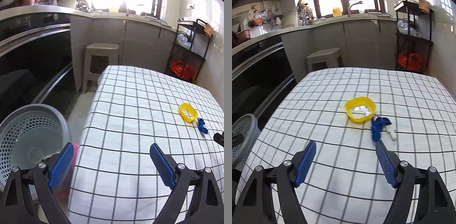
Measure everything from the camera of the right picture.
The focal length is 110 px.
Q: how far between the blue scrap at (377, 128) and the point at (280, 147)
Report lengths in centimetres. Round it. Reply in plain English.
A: Measured in 3D, the distance from the blue scrap at (377, 128) to the point at (280, 147) is 23 centimetres.
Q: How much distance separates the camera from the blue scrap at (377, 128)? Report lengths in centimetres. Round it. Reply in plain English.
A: Looking through the camera, the blue scrap at (377, 128) is about 21 centimetres away.
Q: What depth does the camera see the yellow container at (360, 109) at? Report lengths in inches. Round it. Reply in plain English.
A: Relative to the camera, the yellow container at (360, 109) sits at a depth of 11 inches.
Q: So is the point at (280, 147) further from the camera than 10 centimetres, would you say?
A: Yes
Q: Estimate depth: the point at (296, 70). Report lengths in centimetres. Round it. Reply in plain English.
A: The camera is separated from the point at (296, 70) by 80 centimetres.
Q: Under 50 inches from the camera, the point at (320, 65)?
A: Yes
